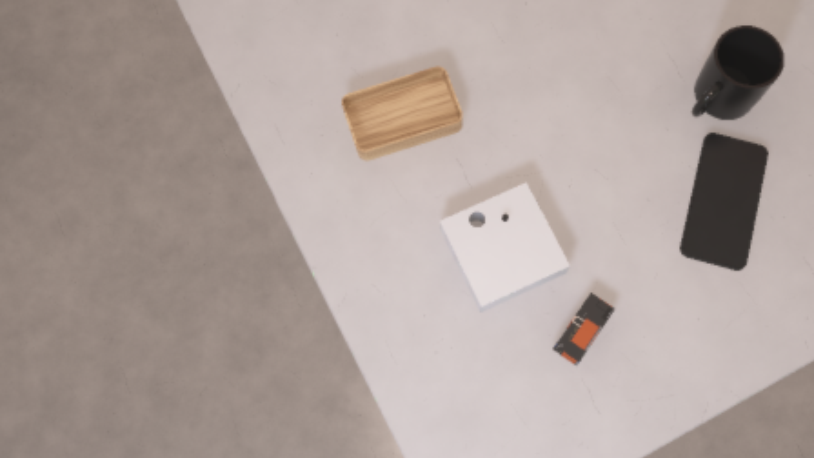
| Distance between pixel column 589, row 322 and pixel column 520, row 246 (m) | 0.105 |
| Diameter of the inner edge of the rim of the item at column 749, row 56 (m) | 0.066 |
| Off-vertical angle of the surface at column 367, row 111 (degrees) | 89 |
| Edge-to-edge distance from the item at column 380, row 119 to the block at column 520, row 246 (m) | 0.094 |
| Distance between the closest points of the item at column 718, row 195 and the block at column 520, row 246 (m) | 0.124 |
